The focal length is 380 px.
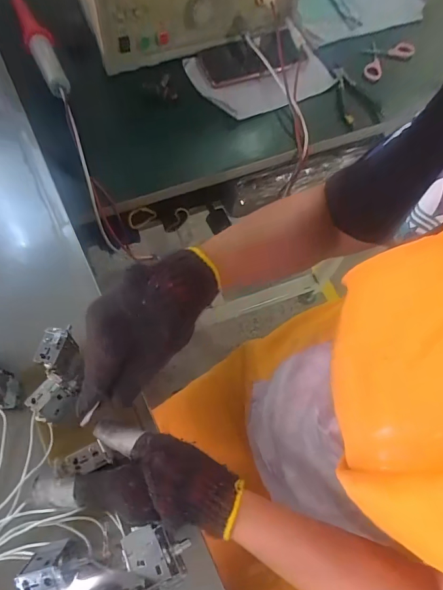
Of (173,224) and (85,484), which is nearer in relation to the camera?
(85,484)

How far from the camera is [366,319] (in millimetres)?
276

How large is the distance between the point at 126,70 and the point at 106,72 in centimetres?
3.4

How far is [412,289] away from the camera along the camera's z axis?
24.3 cm

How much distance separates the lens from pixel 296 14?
0.77 metres

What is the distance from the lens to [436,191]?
0.856 feet

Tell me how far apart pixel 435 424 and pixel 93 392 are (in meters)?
0.24

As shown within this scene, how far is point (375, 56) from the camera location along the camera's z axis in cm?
77.0

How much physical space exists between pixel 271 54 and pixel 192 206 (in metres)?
0.29

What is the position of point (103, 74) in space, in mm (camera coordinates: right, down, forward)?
(-198, -339, 706)

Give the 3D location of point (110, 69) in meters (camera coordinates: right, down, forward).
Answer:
(-0.184, -0.343, 0.703)

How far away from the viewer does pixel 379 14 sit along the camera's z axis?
844 mm

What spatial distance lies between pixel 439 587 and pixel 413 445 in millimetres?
114

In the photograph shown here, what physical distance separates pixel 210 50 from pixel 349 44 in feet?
0.79

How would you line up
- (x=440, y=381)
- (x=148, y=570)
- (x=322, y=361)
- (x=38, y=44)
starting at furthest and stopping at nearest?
(x=38, y=44) → (x=322, y=361) → (x=148, y=570) → (x=440, y=381)

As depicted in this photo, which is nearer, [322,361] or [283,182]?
[322,361]

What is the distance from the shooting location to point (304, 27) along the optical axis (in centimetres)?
78.5

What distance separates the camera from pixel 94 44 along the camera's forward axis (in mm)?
699

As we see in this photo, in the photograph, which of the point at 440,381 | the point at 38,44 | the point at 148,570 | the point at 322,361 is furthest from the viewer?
the point at 38,44

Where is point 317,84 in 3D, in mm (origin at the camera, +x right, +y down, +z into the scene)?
(149, -316, 715)

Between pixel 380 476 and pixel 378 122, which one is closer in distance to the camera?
pixel 380 476

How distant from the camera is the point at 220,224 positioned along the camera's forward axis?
30.61 inches

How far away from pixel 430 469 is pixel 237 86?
65.5 cm
